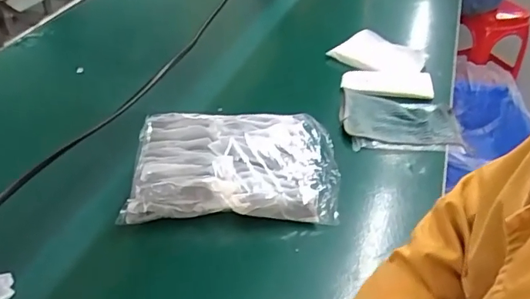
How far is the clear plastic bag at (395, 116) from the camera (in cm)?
92.3
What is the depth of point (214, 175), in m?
0.726
